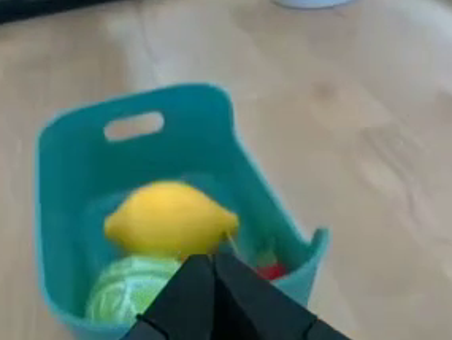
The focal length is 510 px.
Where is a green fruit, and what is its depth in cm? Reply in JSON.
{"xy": [132, 280], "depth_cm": 18.3}
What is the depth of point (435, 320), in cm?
20.2
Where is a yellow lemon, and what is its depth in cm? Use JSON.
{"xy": [167, 223], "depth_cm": 21.3}
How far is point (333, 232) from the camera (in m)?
0.248
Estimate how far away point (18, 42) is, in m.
0.523
